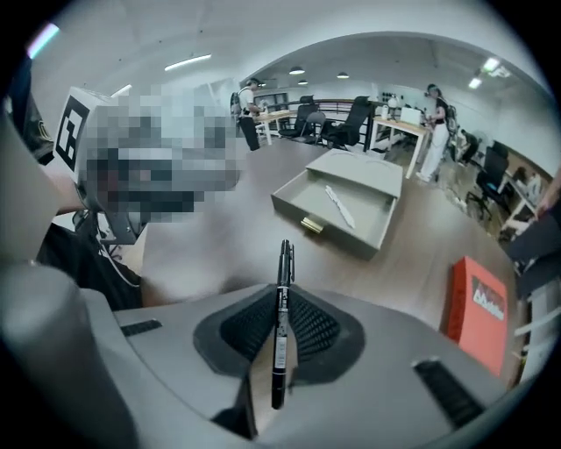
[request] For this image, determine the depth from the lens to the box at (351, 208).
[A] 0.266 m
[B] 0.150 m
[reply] A
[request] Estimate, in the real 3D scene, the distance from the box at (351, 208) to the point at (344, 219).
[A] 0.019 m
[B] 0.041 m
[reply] B
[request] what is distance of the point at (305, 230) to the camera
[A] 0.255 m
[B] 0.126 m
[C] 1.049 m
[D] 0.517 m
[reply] A
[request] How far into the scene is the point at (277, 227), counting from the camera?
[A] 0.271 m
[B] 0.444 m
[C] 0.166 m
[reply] A
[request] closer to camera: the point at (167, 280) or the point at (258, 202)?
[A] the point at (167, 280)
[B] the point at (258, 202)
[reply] A
